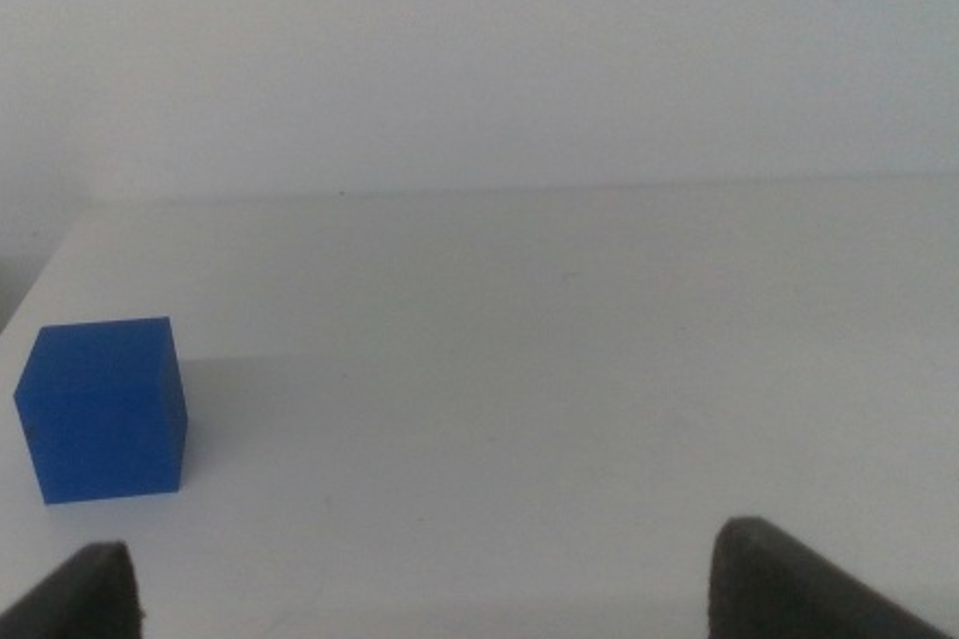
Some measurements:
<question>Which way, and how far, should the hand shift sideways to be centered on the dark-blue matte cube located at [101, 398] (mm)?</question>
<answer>113 mm left or so.</answer>
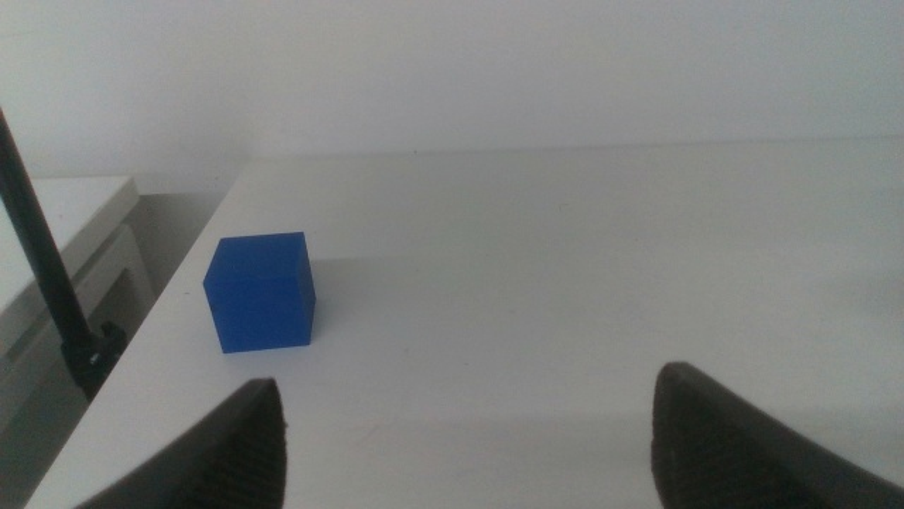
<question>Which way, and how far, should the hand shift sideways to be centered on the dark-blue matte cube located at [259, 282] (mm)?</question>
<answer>113 mm left or so.</answer>
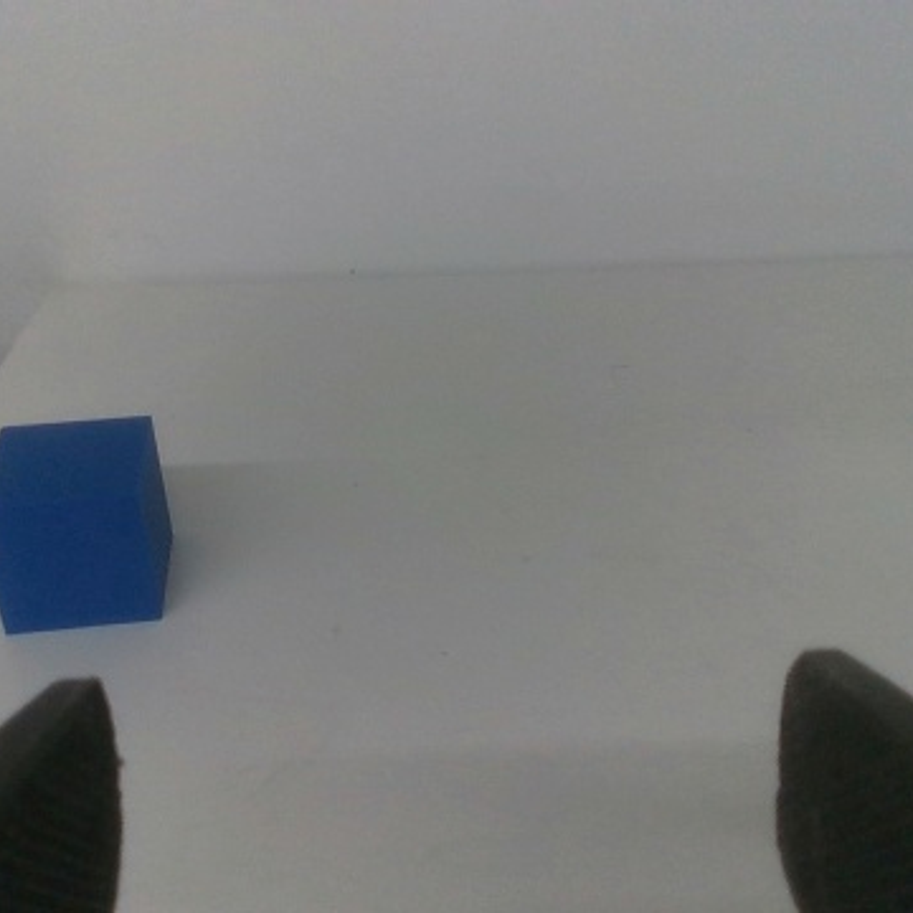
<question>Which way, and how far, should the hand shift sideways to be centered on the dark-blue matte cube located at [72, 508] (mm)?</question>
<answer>113 mm left or so.</answer>
